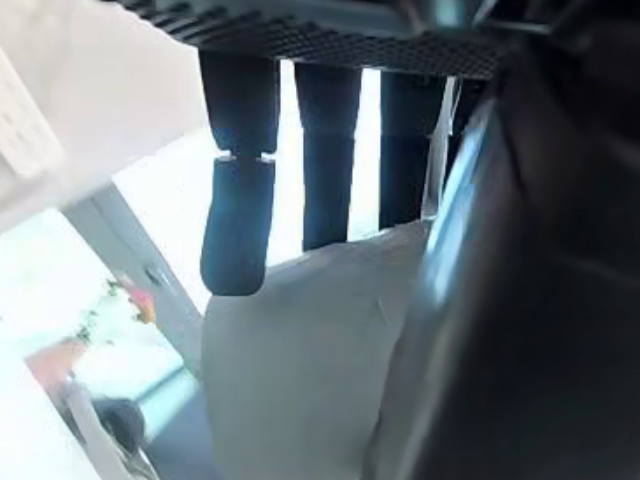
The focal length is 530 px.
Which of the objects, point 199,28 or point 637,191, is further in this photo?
point 199,28

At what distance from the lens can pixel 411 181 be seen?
145 mm

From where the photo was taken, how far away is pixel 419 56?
7.8 centimetres

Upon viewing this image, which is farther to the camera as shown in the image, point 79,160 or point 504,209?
point 79,160

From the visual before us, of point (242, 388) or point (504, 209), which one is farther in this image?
point (242, 388)

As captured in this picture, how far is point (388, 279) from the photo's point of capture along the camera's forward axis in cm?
11.9

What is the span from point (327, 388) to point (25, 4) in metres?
0.805

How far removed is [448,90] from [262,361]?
74mm

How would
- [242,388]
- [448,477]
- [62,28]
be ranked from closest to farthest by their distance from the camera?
[448,477], [242,388], [62,28]

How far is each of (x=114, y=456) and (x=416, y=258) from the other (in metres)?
0.930

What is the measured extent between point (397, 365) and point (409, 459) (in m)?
0.013

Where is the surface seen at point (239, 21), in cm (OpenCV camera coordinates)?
(-1.0, -2.8, 6.9)

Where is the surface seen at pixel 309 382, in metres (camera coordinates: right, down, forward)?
(-0.002, 0.029, 0.116)

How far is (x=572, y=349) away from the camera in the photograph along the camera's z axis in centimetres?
5.7

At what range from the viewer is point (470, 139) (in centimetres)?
6.2

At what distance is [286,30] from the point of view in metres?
0.072

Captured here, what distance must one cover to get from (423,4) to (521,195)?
22 mm

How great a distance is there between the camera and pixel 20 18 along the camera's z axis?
759mm

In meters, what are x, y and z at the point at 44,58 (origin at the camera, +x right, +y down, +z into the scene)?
(-0.367, -0.252, 0.815)

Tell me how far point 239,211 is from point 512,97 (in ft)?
0.281

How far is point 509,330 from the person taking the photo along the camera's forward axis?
5.8 cm

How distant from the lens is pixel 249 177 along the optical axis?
131mm

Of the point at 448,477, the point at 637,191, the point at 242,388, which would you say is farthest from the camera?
the point at 242,388
